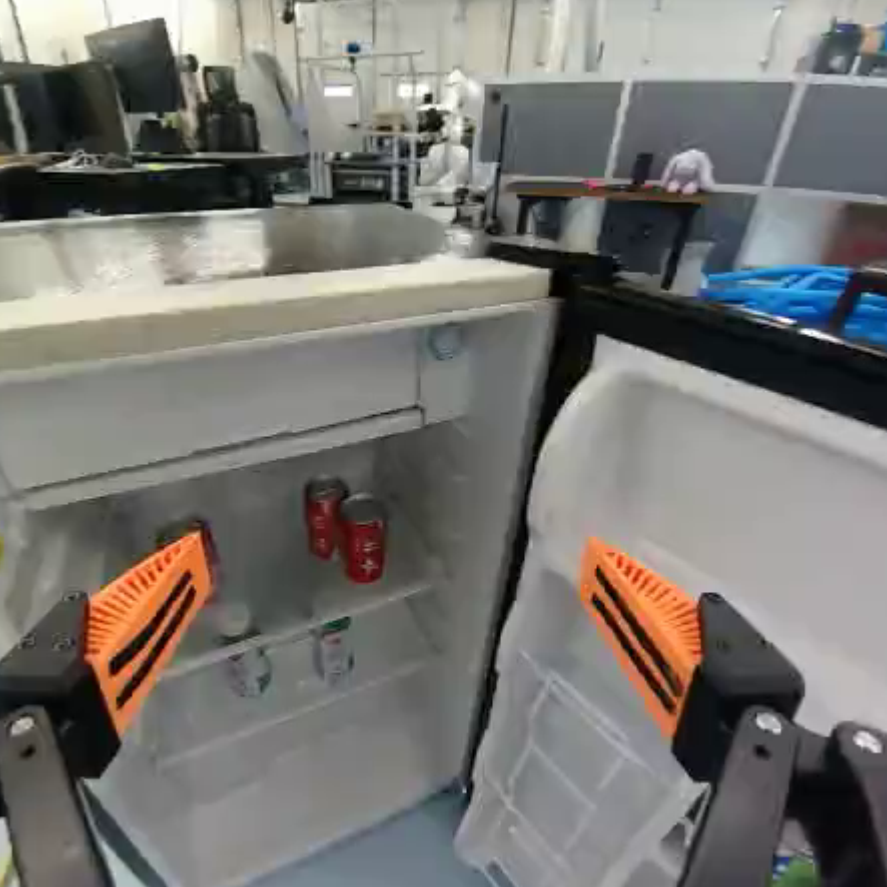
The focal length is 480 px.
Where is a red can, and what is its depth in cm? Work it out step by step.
Pixel: (325, 493)
Edge pixels: (326, 475), (326, 557)
Size in the image = 557 − 475 = 82 px
Actual size ≈ 10.8 cm
Distance from the camera = focal length × actual size ÷ size in the image = 480 × 10.8 ÷ 82 = 63.2 cm
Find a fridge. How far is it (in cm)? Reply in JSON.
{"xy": [5, 443], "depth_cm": 32.1}
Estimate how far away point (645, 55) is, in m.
5.901
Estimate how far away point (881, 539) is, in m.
0.232
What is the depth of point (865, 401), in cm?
22.1
